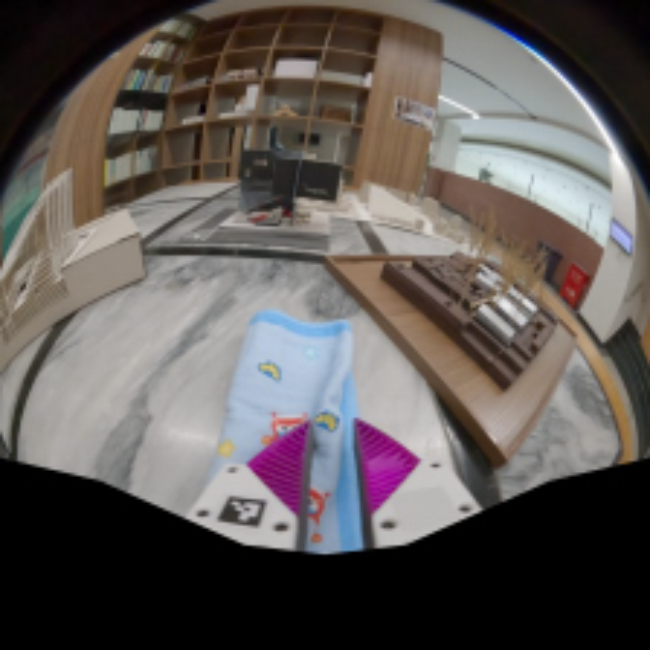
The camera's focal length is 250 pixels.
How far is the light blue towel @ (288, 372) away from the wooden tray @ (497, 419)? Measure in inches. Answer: approximately 9.6 inches
